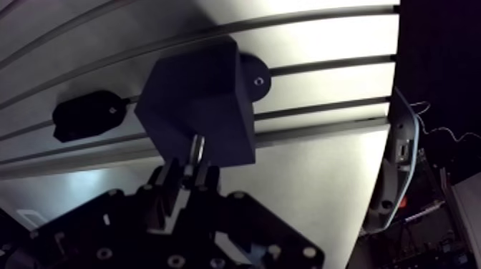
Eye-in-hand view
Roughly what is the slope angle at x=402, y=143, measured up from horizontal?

24 degrees

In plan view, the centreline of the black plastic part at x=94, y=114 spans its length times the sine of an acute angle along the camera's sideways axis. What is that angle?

77 degrees

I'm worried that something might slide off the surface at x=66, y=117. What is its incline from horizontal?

42 degrees

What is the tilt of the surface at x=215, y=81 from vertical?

5 degrees

